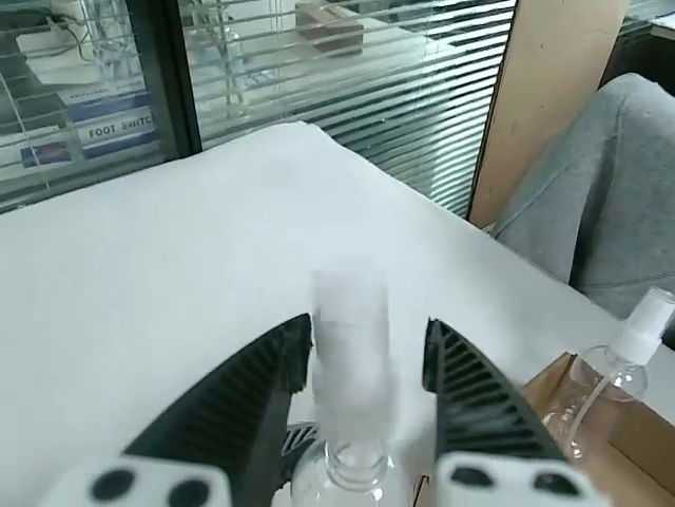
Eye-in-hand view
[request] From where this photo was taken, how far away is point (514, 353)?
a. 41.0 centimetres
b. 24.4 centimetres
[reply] a.
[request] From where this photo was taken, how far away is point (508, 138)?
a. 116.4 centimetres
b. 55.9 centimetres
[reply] a.
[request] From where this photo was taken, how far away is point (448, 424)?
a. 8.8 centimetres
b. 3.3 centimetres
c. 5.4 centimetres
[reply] a.
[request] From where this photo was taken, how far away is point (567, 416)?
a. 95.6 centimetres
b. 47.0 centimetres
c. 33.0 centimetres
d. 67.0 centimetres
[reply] c.
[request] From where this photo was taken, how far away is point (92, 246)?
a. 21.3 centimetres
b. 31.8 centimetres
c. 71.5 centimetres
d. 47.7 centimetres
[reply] d.
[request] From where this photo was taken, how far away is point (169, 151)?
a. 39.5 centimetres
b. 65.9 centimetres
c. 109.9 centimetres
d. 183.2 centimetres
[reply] b.
